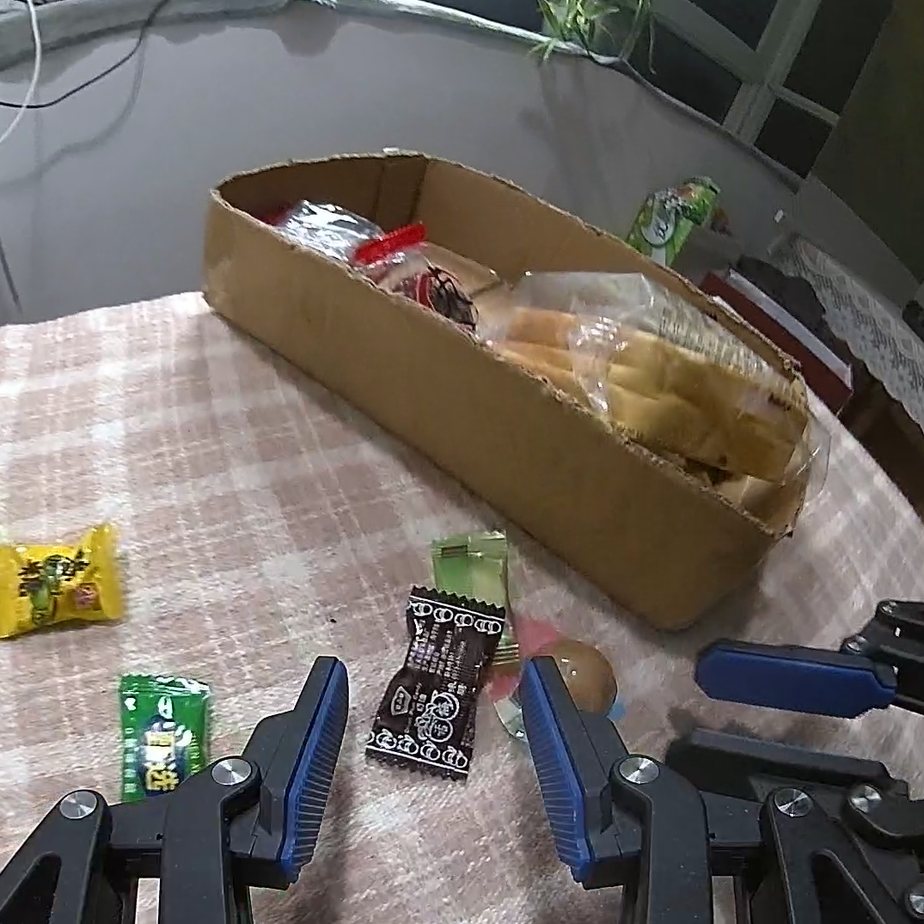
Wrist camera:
If this photo were rotated 90 degrees counterclockwise, would the green packet near (x=161, y=709) be above or below the dark packet near (x=424, y=725)?
Below.
Starting at the dark packet near (x=424, y=725) and applying the offset to the green packet near (x=161, y=709) twice, on which side of the green packet near (x=161, y=709) do you land, left or right?
Left.
